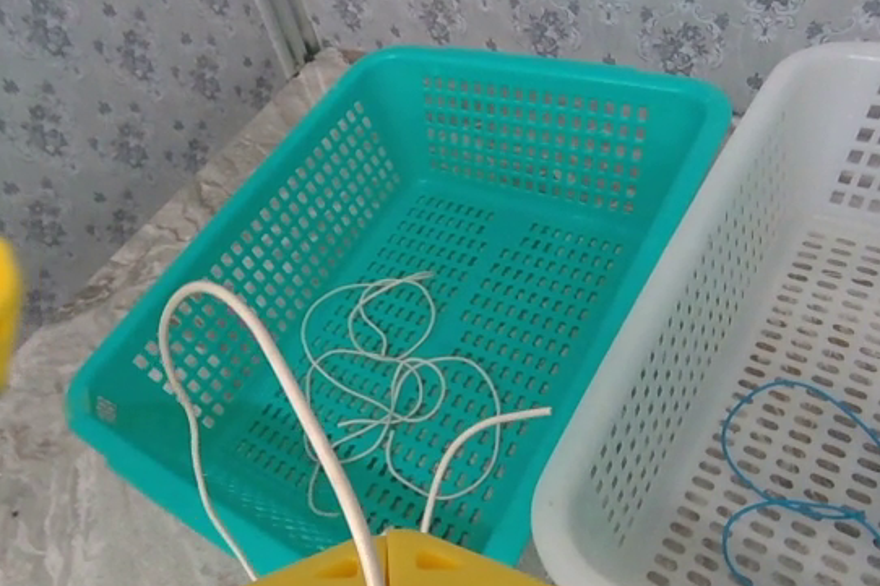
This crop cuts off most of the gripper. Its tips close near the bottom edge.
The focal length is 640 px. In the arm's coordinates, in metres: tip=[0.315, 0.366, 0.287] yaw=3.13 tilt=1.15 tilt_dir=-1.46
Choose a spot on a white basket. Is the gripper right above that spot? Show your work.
White basket: at (772, 284)
Spot straight below the gripper: below the picture
Offset right in the picture ~ 0.182 m
Offset up in the picture ~ 0.229 m
Picture right, in the arm's axes = (cos(yaw), sin(yaw)) = (cos(3.13), sin(3.13)) = (-1.000, 0.012)
Picture up, in the arm's axes = (-sin(yaw), cos(yaw)) = (-0.012, -1.000)
Move = offset right * picture right + offset up * picture up = 0.182 * (-1.000, 0.012) + 0.229 * (-0.012, -1.000) = (-0.185, -0.227) m
New position = tip + move = (0.315, 0.366) + (-0.185, -0.227) = (0.130, 0.139) m
Distance to move = sqrt((-0.185)**2 + (-0.227)**2) = 0.293 m
Lined up (within 0.02 m)? 0.293 >= 0.02, so no
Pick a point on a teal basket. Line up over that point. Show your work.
Teal basket: at (530, 179)
Spot straight below the gripper: below the picture
Offset right in the picture ~ 0.057 m
Offset up in the picture ~ 0.349 m
Picture right, in the arm's axes = (cos(yaw), sin(yaw)) = (cos(3.13), sin(3.13)) = (-1.000, 0.012)
Picture up, in the arm's axes = (-sin(yaw), cos(yaw)) = (-0.012, -1.000)
Move = offset right * picture right + offset up * picture up = 0.057 * (-1.000, 0.012) + 0.349 * (-0.012, -1.000) = (-0.061, -0.348) m
New position = tip + move = (0.315, 0.366) + (-0.061, -0.348) = (0.254, 0.018) m
Distance to move = sqrt((-0.061)**2 + (-0.348)**2) = 0.353 m
Lined up to begin with (within 0.02 m)? 0.353 >= 0.02, so no
